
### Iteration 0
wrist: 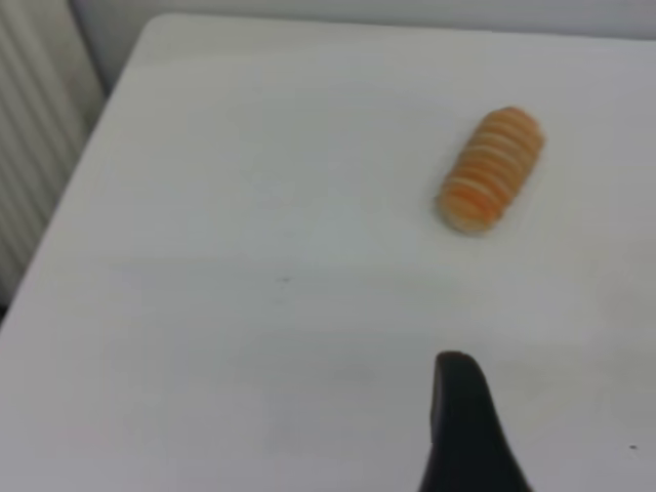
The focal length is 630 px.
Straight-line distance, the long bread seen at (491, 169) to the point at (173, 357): 0.316 metres.

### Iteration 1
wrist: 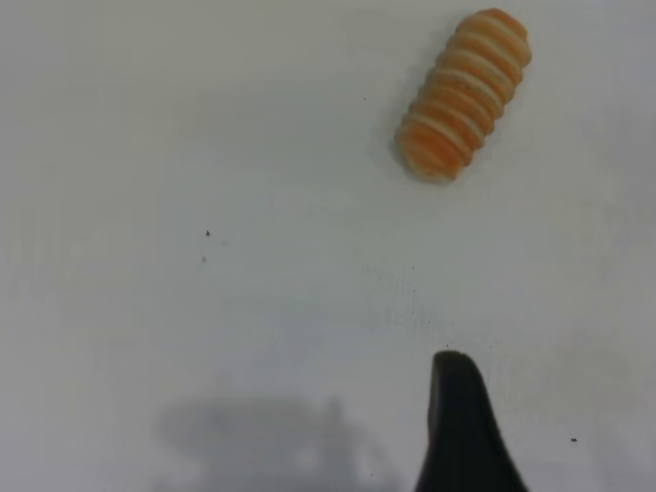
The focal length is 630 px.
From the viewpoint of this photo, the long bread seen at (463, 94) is 0.470 metres away.
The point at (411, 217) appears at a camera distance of 0.484 metres.
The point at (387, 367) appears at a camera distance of 0.452 metres.

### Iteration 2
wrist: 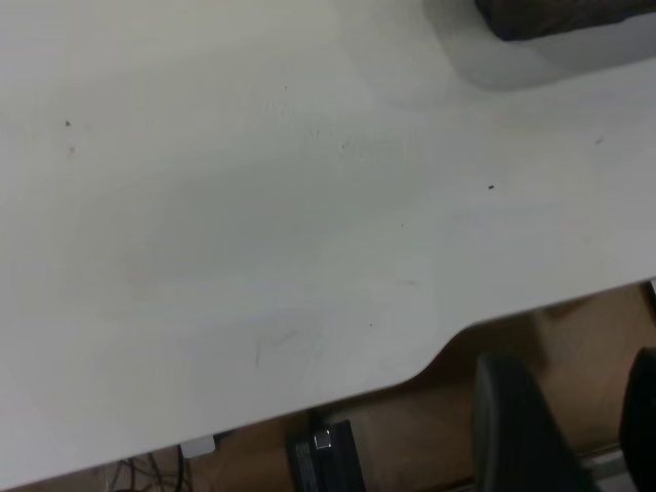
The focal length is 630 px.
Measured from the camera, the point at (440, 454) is 1.163 metres away.
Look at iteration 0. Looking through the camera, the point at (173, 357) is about 0.497 metres away.
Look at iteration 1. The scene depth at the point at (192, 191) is 0.476 metres.
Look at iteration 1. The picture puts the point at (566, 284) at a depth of 0.479 metres.
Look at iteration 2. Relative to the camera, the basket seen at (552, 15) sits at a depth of 0.415 metres.
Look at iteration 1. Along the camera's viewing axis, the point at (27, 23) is 0.502 metres out.
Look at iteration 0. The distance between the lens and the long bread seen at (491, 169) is 0.560 metres.
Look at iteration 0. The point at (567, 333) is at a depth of 0.512 metres.
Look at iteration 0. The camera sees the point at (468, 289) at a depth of 0.535 metres.
